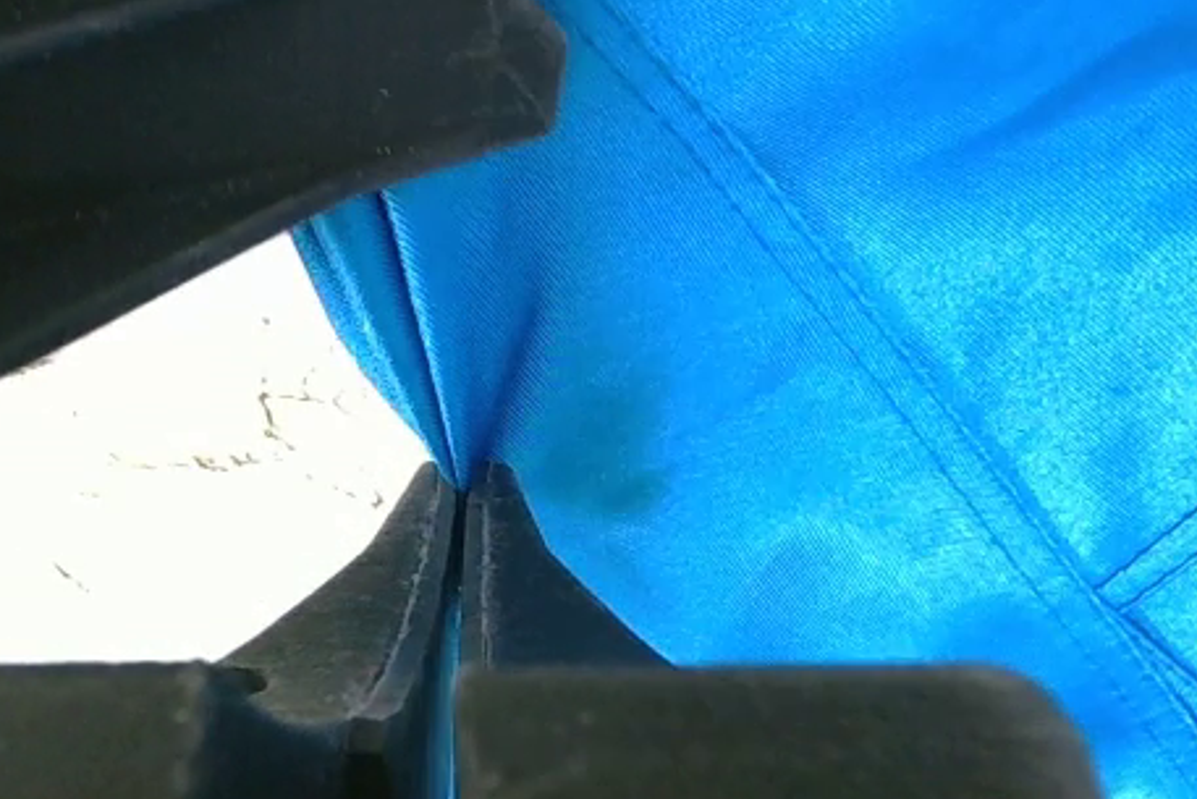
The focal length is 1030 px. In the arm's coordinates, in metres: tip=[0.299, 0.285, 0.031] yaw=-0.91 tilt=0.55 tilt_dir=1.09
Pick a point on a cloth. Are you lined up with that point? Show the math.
Cloth: pixel (897, 313)
Spot straight below the gripper: (481, 464)
Error right in the image ≈ 0.057 m
Error up in the image ≈ 0.028 m
Image right, in the arm's axes = (cos(yaw), sin(yaw)) = (cos(-0.91), sin(-0.91)) = (0.614, -0.790)
Image up, in the arm's axes = (-sin(yaw), cos(yaw)) = (0.790, 0.614)
Move = error right × image right + error up × image up = 0.057 × (0.614, -0.790) + 0.028 × (0.790, 0.614) = (0.057, -0.028) m
Target = tip + move = (0.299, 0.285) + (0.057, -0.028) = (0.356, 0.257) m
Length of the move = √(0.057² + (-0.028)²) = 0.064 m
Lined up (within 0.02 m)? 0.064 ≥ 0.02, so no
